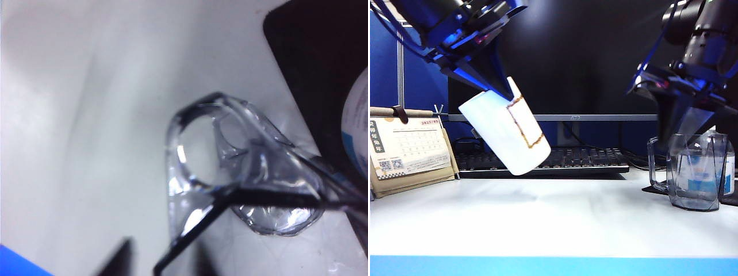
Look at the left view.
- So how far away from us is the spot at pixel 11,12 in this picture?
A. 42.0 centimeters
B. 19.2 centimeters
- B
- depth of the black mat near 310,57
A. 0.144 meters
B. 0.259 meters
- A
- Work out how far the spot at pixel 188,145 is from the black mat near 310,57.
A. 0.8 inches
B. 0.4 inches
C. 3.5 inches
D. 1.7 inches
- C
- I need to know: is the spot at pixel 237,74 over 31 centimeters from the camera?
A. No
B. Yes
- A
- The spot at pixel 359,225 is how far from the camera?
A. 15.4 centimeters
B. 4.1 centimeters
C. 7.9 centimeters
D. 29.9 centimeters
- A
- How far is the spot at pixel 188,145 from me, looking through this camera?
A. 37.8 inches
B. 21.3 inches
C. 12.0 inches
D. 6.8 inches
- D
